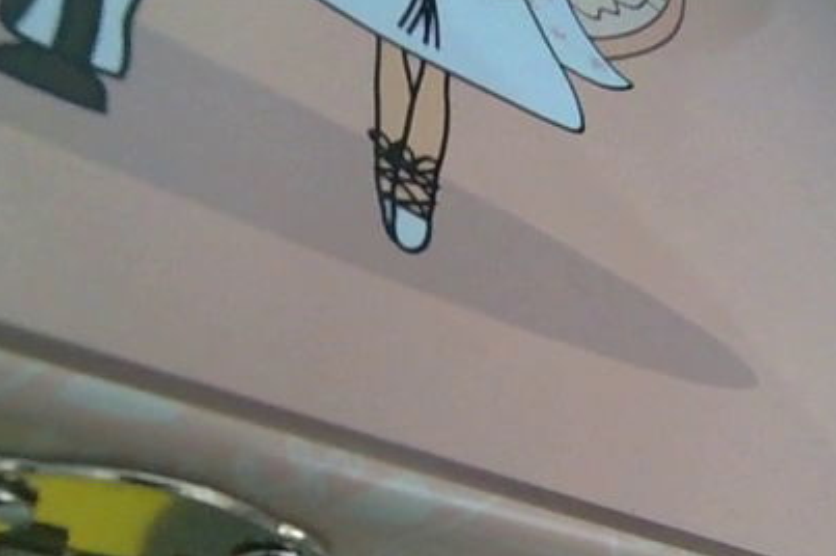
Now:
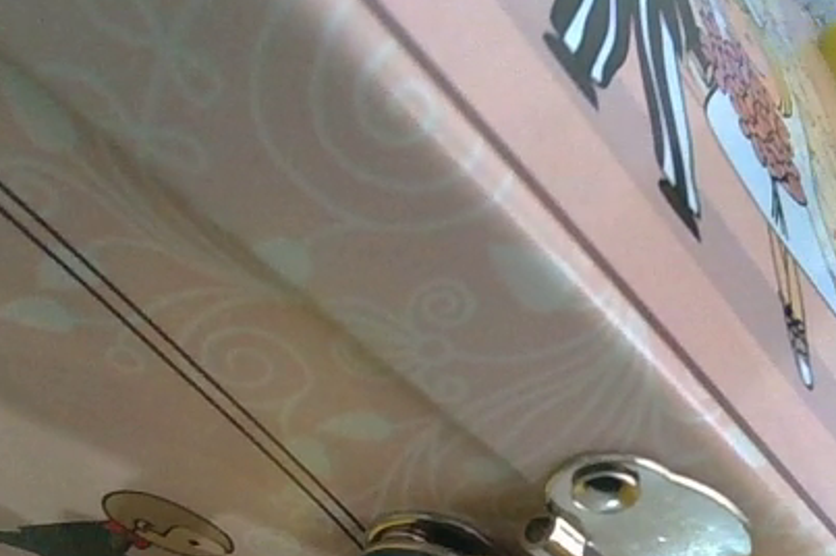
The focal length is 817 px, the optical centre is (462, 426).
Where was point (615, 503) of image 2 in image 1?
moved
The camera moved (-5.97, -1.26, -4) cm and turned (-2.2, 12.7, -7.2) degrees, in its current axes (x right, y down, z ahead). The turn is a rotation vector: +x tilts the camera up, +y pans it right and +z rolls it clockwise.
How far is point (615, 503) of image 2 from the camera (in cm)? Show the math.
In image 1: it moved, so can't triangulate
Estimated depth ~ 6.5 cm
